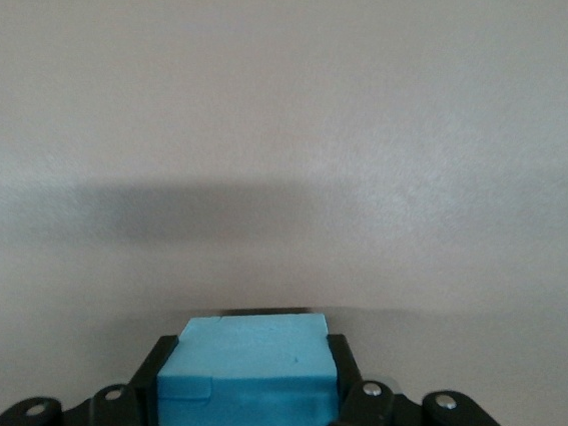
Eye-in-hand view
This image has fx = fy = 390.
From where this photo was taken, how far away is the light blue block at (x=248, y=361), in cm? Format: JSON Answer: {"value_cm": 13.3}
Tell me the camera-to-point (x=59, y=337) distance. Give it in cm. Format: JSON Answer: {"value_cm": 20.0}
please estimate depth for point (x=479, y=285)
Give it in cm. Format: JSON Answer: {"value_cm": 18.9}
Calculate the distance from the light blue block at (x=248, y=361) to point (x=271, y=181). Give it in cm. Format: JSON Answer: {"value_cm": 8.8}
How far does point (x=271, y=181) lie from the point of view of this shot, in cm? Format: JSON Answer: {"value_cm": 19.1}
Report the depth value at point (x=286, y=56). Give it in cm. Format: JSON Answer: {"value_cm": 18.7}
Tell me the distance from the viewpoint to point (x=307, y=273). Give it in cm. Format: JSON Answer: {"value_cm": 19.2}
